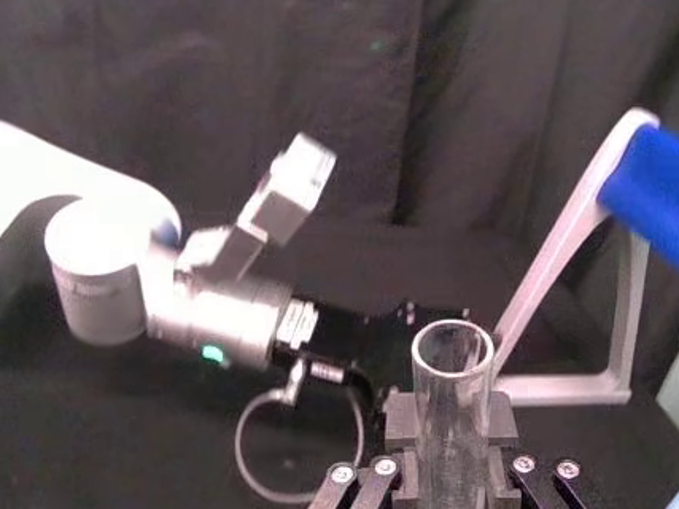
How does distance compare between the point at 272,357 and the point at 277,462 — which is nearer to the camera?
the point at 272,357

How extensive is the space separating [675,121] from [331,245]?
1.614 feet

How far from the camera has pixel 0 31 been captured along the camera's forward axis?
2.462 feet

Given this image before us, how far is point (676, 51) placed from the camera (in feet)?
2.48

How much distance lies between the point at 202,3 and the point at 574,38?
1.502 feet

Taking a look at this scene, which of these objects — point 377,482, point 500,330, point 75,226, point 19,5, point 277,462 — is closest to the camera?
point 377,482

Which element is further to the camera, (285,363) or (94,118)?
(94,118)

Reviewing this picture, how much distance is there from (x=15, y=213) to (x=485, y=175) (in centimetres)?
60.5

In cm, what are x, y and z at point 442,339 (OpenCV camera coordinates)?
(2.3, 1.9, 14.0)

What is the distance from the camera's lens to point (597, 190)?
47.0 centimetres

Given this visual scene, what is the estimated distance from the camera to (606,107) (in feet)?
2.60

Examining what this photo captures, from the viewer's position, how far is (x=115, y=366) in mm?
547

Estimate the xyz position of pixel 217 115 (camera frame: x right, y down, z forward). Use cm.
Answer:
(-15.2, -17.5, 79.2)

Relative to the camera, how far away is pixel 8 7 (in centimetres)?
73.6

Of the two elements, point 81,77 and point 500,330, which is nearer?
point 500,330

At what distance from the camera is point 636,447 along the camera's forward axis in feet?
1.78

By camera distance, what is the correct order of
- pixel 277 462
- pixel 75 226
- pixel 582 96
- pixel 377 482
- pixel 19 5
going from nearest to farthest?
pixel 377 482
pixel 75 226
pixel 277 462
pixel 19 5
pixel 582 96

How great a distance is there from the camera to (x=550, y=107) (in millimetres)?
797

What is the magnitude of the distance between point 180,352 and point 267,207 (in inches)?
11.67

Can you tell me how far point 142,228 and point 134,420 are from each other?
0.17 meters

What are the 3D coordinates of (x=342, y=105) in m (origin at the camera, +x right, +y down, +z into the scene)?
(0.005, -0.188, 0.783)

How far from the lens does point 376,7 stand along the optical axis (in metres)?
0.72

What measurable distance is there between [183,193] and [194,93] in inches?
5.48
